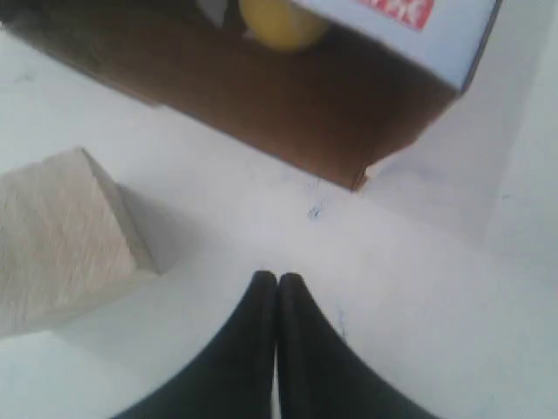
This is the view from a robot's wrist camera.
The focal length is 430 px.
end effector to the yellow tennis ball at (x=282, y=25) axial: 15.4 cm
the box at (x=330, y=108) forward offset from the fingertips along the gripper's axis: 16.2 cm
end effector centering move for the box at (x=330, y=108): 3.4 cm to the right, then 2.7 cm up
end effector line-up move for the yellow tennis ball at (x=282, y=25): 0.5 cm to the right, then 7.4 cm up
